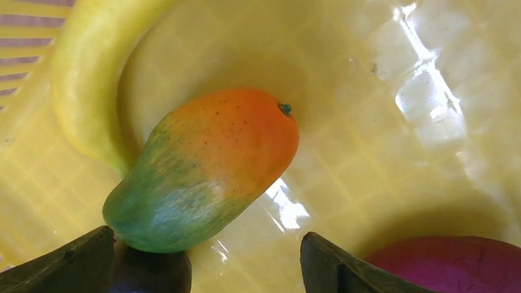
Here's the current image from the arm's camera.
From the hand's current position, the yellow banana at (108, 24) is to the left.
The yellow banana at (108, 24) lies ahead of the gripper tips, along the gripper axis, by 77 mm.
